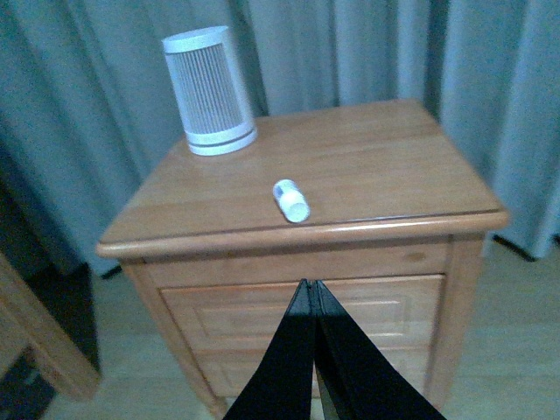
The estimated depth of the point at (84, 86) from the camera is 0.813 m.
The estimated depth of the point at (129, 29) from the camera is 0.730 m.
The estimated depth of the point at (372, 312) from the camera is 0.477 m.
